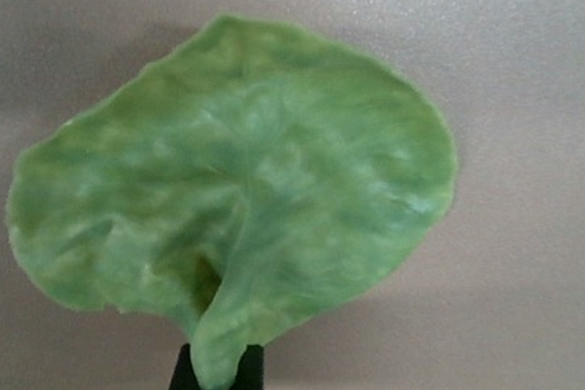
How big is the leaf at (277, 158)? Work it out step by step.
True size ≈ 8.9 cm
Endpoints: (78, 309), (392, 72)
Apparent size = √((392 − 78)² + (309 − 72)²) = 393 px
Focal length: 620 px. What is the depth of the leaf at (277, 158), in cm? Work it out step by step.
Distance = focal length × true size / apparent size = 620 × 8.9 / 393 = 14.0 cm
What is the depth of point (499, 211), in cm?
16.5
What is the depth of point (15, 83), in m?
0.150
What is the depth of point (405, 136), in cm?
14.0
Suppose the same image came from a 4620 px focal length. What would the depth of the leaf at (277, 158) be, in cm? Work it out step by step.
Distance = focal length × true size / apparent size = 4620 × 8.9 / 393 = 104.6 cm
